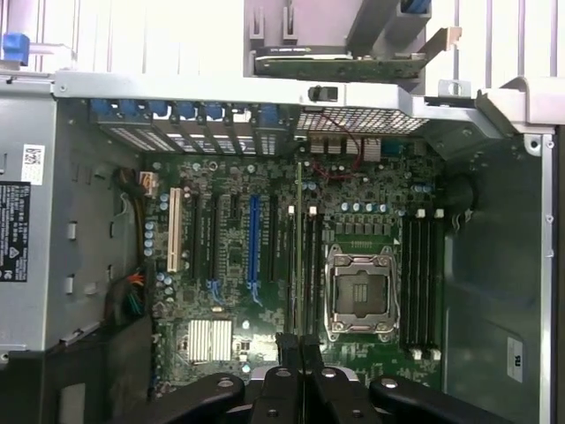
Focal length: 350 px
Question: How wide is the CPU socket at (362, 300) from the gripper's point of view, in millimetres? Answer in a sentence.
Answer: To grasp the CPU socket at (362, 300), the gripper must open about 77 mm.

